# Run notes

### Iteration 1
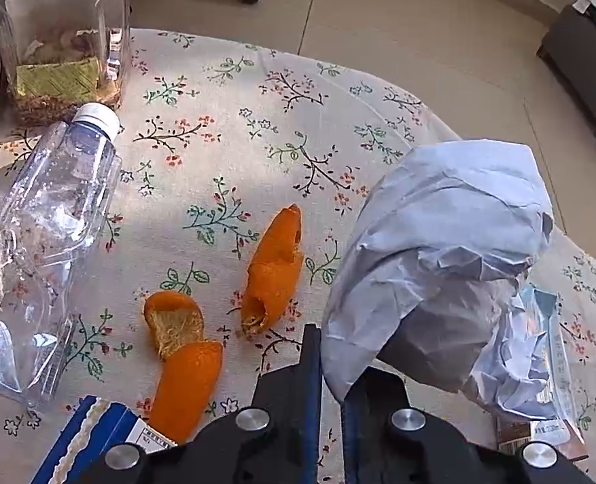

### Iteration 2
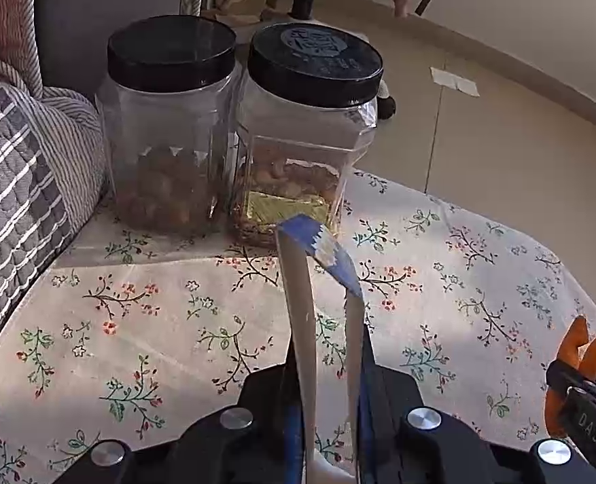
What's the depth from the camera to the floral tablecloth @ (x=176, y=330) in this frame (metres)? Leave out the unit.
0.28
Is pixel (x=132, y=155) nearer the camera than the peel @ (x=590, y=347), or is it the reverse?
peel @ (x=590, y=347)
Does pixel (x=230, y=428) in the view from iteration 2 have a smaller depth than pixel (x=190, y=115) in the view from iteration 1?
Yep.
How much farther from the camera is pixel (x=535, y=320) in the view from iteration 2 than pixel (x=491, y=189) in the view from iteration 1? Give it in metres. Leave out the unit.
0.24
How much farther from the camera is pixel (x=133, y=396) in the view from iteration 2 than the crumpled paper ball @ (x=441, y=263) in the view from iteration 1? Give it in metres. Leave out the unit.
0.16
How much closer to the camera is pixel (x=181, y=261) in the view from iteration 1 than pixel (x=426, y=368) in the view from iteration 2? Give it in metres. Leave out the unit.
0.06
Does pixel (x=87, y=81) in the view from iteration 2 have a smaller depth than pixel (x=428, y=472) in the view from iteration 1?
Nope.
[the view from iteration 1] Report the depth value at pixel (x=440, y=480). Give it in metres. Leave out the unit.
0.06
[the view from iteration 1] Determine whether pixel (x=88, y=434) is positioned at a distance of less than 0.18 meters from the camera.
Yep.
